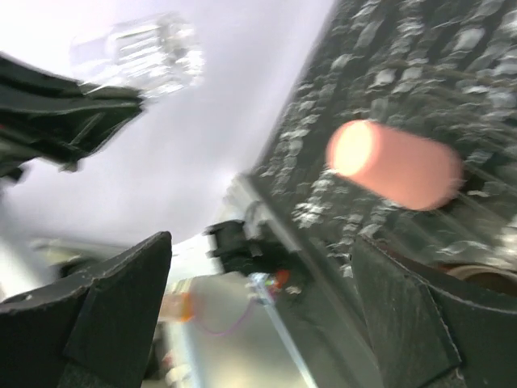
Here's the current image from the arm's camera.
What's the z-distance of the tumbler seen at x=141, y=52 from the camera?
=> 10.7 in.
The cup seen at x=396, y=166 left of the gripper?
=> No.
Identify whether the tumbler seen at x=141, y=52 is left or right of the gripper in the image.
=> Left.
How far is the cup seen at x=396, y=166 from me, looking through this camera?
=> 12.3 in.
